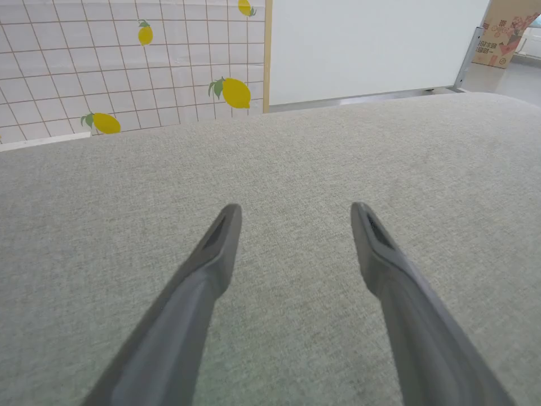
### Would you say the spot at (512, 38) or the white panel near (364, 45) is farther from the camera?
spot at (512, 38)

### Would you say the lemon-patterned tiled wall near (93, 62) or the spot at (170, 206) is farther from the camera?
lemon-patterned tiled wall near (93, 62)

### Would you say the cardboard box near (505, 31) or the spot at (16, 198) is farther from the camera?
cardboard box near (505, 31)

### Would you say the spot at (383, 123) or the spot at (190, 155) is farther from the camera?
spot at (383, 123)

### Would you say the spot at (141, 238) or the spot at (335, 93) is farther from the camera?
spot at (335, 93)

